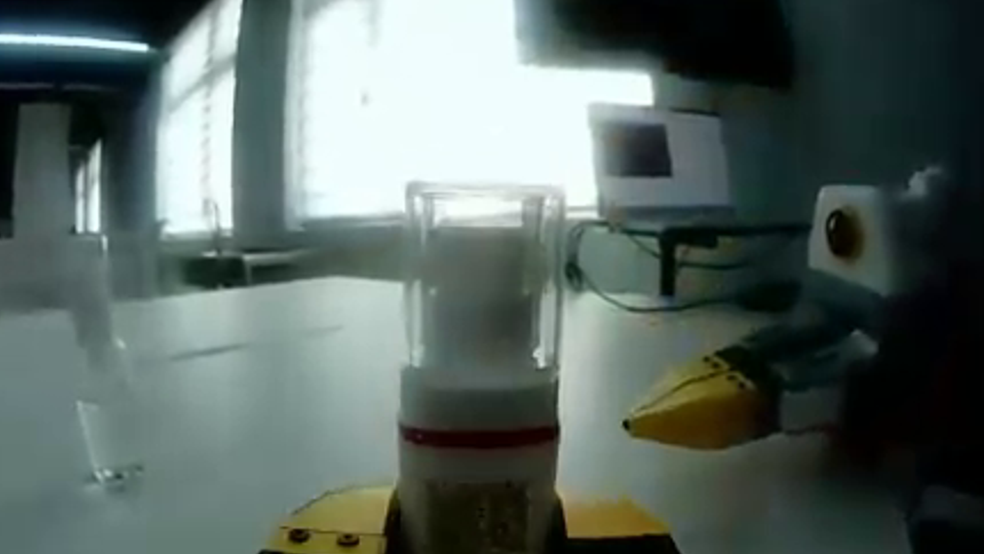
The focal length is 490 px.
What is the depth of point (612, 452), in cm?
23.0
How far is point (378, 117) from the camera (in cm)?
187.7
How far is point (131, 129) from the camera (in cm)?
376.9
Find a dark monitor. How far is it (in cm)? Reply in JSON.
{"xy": [680, 1], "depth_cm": 81.8}
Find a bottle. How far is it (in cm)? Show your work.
Location: (481, 291)
Opposite edges: (398, 438), (556, 442)
Apparent size = sqrt((556 - 398)^2 + (442 - 438)^2) = 158 px
Physical size: about 2.7 cm
Depth = focal length * physical size / apparent size = 490 * 2.7 / 158 = 8.4 cm
